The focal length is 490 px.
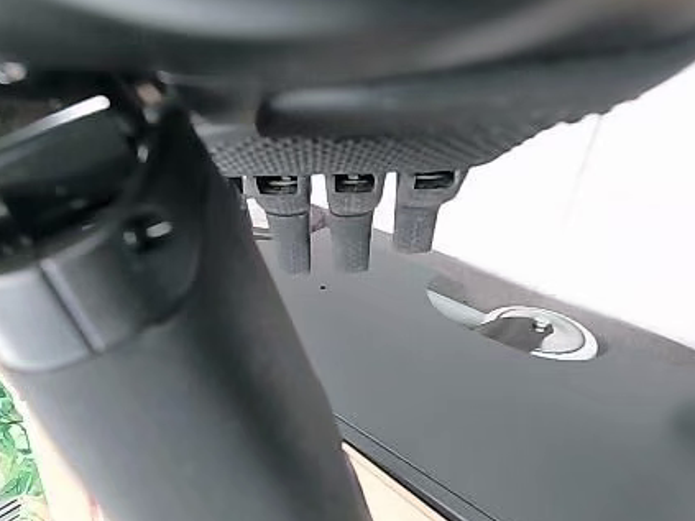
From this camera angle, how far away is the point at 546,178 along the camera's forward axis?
0.64 m

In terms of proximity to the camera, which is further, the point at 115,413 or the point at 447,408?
the point at 447,408

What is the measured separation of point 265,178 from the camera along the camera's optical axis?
0.13m

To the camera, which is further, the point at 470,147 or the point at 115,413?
the point at 470,147

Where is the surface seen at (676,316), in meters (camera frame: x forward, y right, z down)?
(0.603, 0.365, 0.066)

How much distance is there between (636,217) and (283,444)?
0.63 metres

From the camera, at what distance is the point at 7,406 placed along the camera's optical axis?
661mm

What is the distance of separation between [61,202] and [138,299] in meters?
0.01

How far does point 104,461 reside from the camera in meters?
0.06

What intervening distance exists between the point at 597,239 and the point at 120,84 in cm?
65.1

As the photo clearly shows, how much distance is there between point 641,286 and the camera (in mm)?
613

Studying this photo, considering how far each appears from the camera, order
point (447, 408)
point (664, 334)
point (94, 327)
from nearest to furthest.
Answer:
point (94, 327) → point (447, 408) → point (664, 334)

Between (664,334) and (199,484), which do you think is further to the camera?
(664,334)

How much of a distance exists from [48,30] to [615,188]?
0.64 m

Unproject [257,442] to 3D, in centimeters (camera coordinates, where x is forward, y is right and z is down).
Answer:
(6.2, -1.2, 2.4)

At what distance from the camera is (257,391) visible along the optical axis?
62 millimetres

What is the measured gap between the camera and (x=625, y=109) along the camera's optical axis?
57.9cm

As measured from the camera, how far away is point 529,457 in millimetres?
452

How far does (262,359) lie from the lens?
64 mm

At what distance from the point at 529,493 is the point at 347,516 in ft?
1.33

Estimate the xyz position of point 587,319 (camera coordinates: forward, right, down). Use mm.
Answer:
(655, 295, 76)

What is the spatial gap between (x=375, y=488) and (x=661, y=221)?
16.76 inches

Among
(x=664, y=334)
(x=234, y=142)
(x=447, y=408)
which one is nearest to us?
(x=234, y=142)
